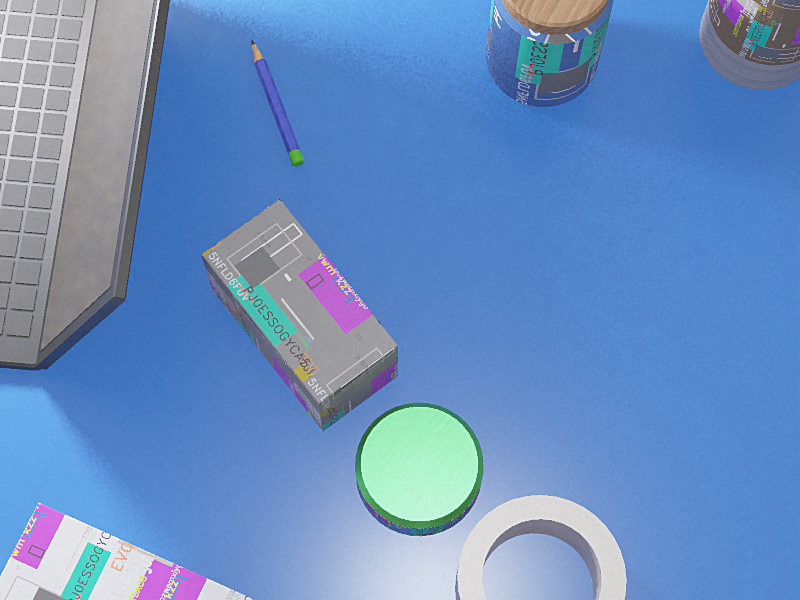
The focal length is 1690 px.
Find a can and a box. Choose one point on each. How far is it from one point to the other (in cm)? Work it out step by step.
Can: pixel (419, 469), depth ~ 110.8 cm
Box: pixel (301, 314), depth ~ 110.2 cm
Difference in the image plane ~ 12.8 cm
Depth difference = 110.8 - 110.2 = 0.6 cm
Straight-line distance = sqrt(difference in the image plane**2 + depth difference**2) = sqrt(12.8**2 + 0.6**2) = 12.8 cm
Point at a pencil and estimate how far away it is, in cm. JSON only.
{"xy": [277, 108], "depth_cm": 122.0}
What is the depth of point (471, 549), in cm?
107.8
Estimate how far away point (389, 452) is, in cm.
111.1
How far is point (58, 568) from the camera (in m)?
1.060
